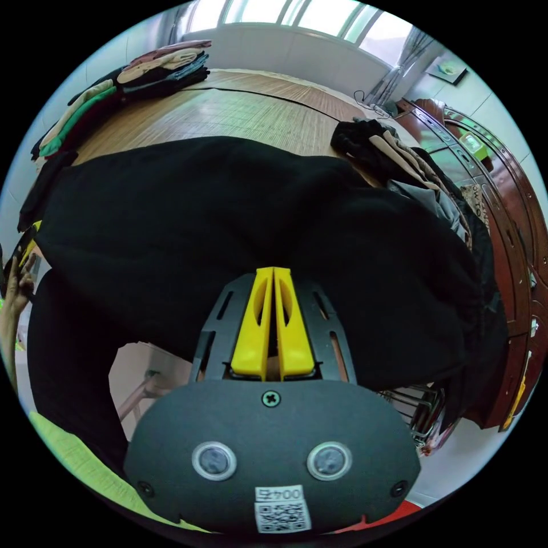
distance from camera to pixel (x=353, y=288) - 7.9 in
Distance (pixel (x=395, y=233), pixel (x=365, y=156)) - 11.3 in
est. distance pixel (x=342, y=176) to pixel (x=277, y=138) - 8.3 in
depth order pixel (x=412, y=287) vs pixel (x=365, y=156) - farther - Pixel (x=365, y=156)
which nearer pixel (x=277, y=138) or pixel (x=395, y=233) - Pixel (x=395, y=233)
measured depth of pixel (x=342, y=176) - 9.1 in
